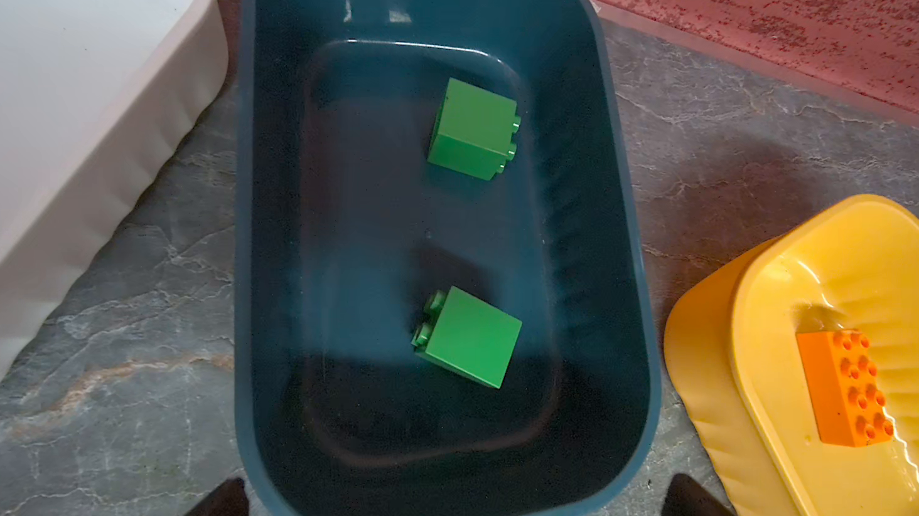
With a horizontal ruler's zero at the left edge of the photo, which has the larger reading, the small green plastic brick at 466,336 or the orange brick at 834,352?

The orange brick

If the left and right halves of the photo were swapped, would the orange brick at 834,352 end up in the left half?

Yes

